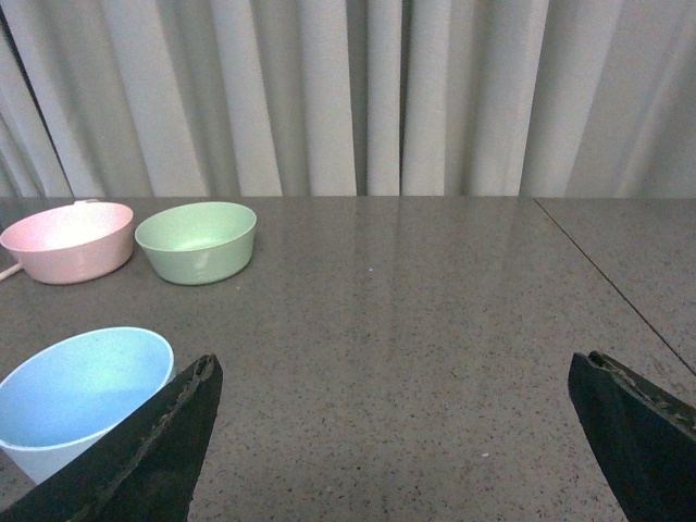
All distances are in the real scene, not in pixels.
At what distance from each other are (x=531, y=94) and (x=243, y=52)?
374mm

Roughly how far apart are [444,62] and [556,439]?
45.9 cm

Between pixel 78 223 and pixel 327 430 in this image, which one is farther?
pixel 78 223

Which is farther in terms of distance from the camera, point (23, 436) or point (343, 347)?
point (343, 347)

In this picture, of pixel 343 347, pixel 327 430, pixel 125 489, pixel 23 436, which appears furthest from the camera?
pixel 343 347

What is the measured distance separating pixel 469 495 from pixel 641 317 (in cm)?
24.8

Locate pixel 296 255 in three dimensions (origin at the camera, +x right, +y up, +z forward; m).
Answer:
(-0.058, 0.012, 0.478)

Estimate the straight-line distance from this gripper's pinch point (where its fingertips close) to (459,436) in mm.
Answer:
197

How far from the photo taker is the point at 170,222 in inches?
18.81

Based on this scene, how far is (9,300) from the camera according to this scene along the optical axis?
409 mm

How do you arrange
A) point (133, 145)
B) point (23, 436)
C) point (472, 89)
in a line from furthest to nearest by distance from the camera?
point (133, 145)
point (472, 89)
point (23, 436)

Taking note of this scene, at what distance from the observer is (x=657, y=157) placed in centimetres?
62.7

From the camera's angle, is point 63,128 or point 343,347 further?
point 63,128

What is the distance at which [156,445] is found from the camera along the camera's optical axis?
72mm

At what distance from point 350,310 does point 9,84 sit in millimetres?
562

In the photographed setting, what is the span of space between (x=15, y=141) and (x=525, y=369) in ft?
2.42

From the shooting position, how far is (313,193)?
64.8 centimetres

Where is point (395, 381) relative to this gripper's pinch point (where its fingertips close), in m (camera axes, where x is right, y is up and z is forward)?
(0.025, -0.060, 0.210)

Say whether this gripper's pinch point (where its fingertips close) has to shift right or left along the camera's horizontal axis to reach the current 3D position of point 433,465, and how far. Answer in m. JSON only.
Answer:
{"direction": "right", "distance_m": 0.041}

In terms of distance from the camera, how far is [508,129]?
1.920 ft

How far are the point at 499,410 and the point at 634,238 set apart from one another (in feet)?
1.14

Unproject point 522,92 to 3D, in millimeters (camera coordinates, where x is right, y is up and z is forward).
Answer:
(225, 224, 557)

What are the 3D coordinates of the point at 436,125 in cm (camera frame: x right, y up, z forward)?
(11.9, 19.1, 58.5)

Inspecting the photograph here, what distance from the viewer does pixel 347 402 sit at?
0.29 metres

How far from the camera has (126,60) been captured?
1.810ft

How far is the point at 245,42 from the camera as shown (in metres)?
0.53

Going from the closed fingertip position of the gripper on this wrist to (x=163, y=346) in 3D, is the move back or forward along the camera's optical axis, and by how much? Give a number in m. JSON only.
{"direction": "forward", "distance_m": 0.124}
